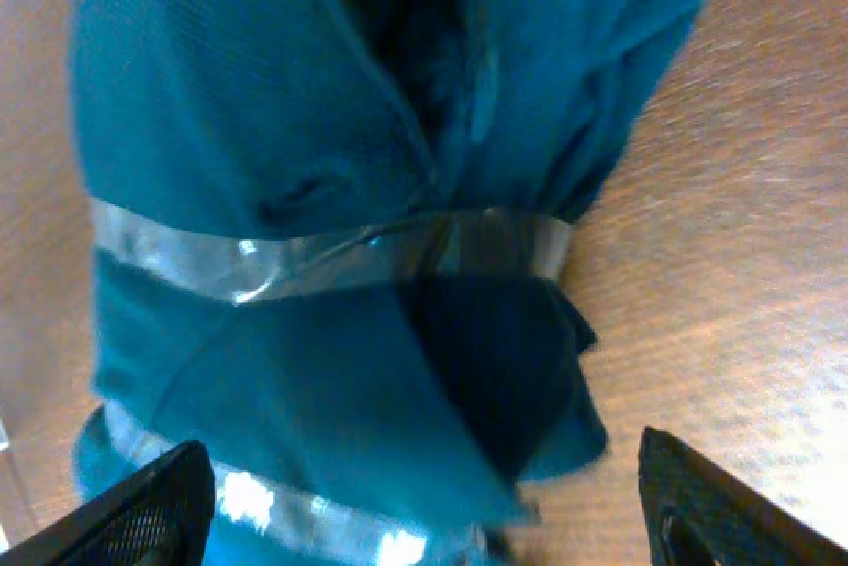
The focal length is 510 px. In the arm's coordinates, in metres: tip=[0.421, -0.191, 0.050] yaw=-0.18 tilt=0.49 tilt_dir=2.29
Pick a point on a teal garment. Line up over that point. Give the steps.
Teal garment: at (420, 363)
Spot straight below the gripper: (405, 464)
Error right in the picture ≈ 0.004 m
Error up in the picture ≈ 0.021 m
Picture right, in the arm's axes = (cos(yaw), sin(yaw)) = (cos(-0.18), sin(-0.18)) = (0.984, -0.179)
Picture up, in the arm's axes = (-sin(yaw), cos(yaw)) = (0.179, 0.984)
Move = error right * picture right + error up * picture up = 0.004 * (0.984, -0.179) + 0.021 * (0.179, 0.984) = (0.008, 0.020) m
Target = tip + move = (0.421, -0.191) + (0.008, 0.020) = (0.429, -0.171) m
Distance to move = sqrt(0.008^2 + 0.020^2) = 0.022 m
Lined up before moving (within 0.02 m)? 0.022 >= 0.02, so no
